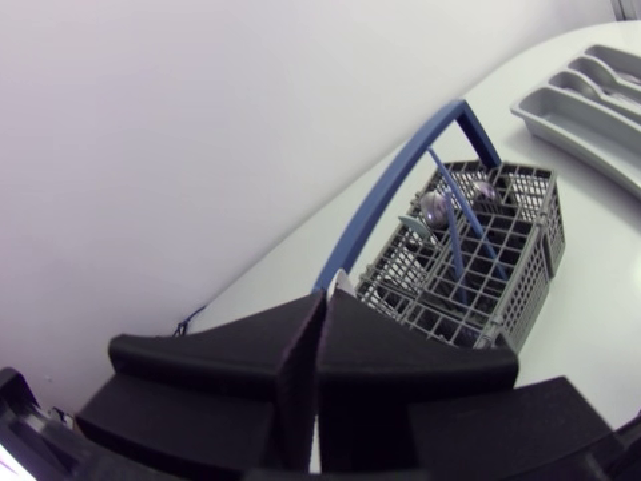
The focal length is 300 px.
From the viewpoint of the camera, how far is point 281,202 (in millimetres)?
705

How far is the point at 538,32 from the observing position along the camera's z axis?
1.732 ft

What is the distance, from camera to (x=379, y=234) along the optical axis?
0.516 metres

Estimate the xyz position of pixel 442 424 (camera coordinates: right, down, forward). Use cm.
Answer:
(1.6, 2.6, 3.4)

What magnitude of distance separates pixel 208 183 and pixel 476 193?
0.573m

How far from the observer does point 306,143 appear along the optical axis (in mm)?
637

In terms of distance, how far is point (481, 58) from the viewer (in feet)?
1.869

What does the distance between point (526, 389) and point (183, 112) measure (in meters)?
0.671

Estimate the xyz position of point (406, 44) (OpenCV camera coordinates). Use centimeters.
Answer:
(18.4, -42.5, 54.1)

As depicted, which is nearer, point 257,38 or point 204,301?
point 257,38

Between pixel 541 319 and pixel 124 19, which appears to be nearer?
pixel 541 319

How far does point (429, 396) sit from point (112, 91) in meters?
0.728

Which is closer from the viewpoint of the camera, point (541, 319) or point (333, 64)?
point (541, 319)

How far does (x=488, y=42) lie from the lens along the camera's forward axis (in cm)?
54.6

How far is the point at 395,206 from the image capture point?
53.5 cm

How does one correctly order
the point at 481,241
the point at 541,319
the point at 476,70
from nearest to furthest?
the point at 481,241 < the point at 541,319 < the point at 476,70

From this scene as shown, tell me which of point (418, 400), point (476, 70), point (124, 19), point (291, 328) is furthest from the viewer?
point (476, 70)

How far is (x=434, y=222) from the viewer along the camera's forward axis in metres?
0.270

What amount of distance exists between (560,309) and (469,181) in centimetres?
17.1

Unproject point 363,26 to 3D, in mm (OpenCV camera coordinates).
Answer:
(84, -443, 510)

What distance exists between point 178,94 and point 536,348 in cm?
71.8

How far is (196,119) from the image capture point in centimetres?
56.3

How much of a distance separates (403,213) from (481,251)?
289 mm
